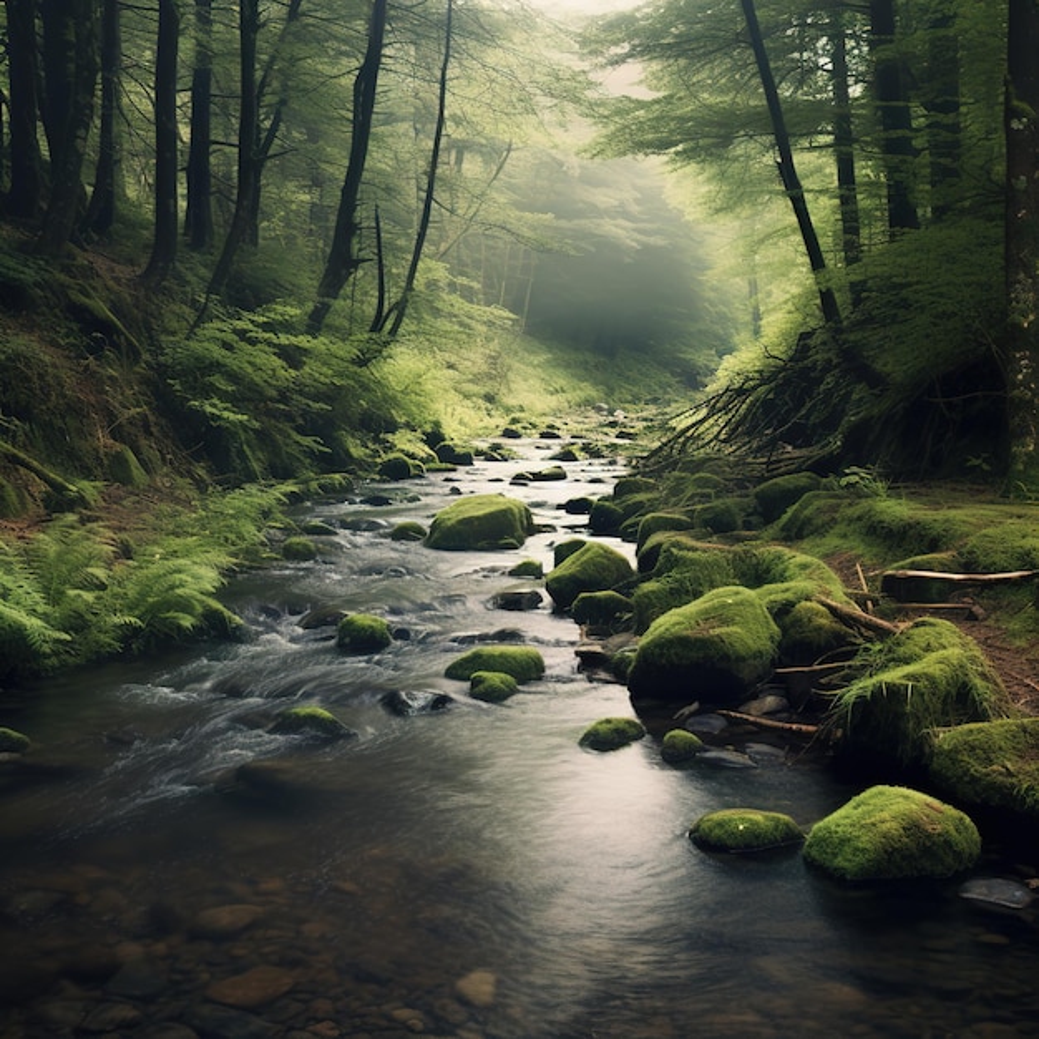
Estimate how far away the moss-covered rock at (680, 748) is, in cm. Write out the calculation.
Endpoints: (660, 746), (705, 746)
Actual size ≈ 28.7 cm
Size in pixels = 705 - 660 = 45 px
Focal length ≈ 910 px
Depth = focal length * actual size / size in pixels = 910 * 28.7 / 45 = 580.4 cm
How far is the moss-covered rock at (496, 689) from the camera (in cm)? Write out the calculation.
Endpoints: (468, 685), (518, 690)
Actual size ≈ 39.3 cm
Size in pixels = sqrt((518 - 468)^2 + (690 - 685)^2) = 50 px
Depth = focal length * actual size / size in pixels = 910 * 39.3 / 50 = 715.3 cm
